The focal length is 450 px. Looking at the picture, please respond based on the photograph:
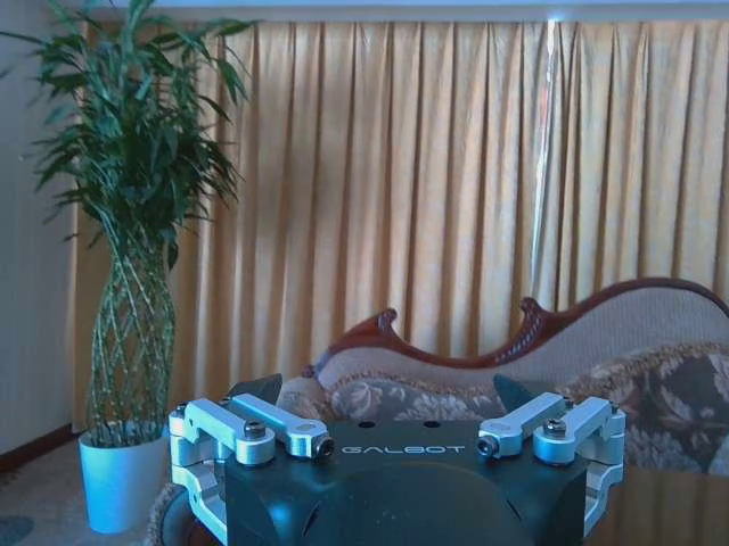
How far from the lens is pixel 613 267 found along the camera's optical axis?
90.29 inches

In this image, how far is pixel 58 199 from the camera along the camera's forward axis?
2328 millimetres

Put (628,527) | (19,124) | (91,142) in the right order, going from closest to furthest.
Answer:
(628,527), (91,142), (19,124)

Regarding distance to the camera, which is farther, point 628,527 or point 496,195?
point 496,195

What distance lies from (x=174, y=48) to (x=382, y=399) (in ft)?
5.85

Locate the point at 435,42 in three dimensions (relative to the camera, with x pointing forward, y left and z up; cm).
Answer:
(231.0, -36.0, 122.5)

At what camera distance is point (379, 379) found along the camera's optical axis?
5.242ft

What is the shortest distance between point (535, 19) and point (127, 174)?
6.718 ft

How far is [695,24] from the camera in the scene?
221.4 cm

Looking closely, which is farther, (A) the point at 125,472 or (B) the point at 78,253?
(B) the point at 78,253

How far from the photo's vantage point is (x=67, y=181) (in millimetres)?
2378

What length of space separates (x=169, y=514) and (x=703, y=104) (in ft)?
9.25

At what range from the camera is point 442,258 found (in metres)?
2.32

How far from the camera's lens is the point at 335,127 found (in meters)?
2.37

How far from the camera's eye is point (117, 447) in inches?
68.03

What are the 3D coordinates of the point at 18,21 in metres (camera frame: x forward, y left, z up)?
(2.078, 1.614, 1.200)

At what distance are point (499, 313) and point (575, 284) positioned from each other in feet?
1.39

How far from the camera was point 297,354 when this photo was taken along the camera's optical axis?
2.45 metres

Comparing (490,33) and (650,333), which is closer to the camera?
(650,333)

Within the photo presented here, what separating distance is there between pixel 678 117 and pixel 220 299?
100.33 inches

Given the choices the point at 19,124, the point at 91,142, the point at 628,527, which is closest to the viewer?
the point at 628,527

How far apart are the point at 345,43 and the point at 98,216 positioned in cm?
149.6

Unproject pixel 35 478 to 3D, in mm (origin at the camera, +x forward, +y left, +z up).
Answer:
(2076, 1540, -933)
